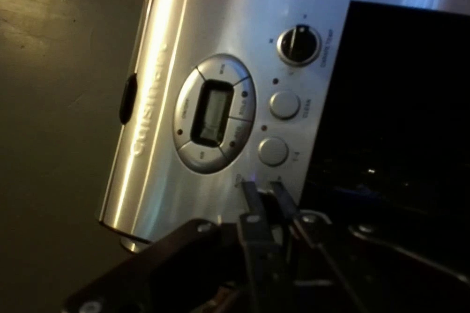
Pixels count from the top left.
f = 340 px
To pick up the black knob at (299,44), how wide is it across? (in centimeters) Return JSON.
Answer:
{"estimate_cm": 2.0}
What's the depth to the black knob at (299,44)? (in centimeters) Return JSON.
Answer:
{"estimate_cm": 16.7}
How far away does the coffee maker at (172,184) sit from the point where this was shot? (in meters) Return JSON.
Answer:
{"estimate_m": 0.184}
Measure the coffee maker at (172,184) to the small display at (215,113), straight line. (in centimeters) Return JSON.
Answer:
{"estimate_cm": 4.5}
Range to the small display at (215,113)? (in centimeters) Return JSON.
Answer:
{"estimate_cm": 18.2}
